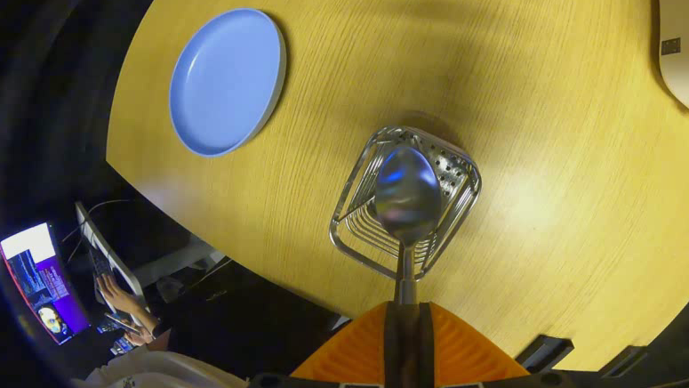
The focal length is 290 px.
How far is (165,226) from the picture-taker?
1.23 metres

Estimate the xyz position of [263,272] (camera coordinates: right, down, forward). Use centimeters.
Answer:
(-11.4, 11.9, 37.2)

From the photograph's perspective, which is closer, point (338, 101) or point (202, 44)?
point (338, 101)

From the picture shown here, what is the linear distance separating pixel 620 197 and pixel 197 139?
49.0 centimetres

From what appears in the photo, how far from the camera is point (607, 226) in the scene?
186mm

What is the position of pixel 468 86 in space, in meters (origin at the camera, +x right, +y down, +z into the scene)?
(0.103, -0.108, 0.219)

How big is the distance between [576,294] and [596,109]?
0.21m

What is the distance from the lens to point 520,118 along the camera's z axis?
20.6 cm

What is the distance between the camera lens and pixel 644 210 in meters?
0.17

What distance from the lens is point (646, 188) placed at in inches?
6.35

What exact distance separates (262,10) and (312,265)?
0.37 metres

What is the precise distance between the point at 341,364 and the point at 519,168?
220mm

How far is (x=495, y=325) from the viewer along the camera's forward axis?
10.02 inches

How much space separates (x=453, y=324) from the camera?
107 mm

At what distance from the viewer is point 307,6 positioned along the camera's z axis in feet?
0.88

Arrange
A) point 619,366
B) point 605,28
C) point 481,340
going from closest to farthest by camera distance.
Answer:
point 481,340, point 605,28, point 619,366

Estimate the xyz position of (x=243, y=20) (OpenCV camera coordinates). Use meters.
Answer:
(-0.143, -0.240, 0.287)

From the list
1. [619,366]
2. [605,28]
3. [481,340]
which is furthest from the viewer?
[619,366]

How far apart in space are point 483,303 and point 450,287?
0.04 meters

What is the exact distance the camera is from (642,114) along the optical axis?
151 mm

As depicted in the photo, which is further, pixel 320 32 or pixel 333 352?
pixel 320 32

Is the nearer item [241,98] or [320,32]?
[320,32]

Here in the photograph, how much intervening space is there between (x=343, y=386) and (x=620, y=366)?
43.2 centimetres
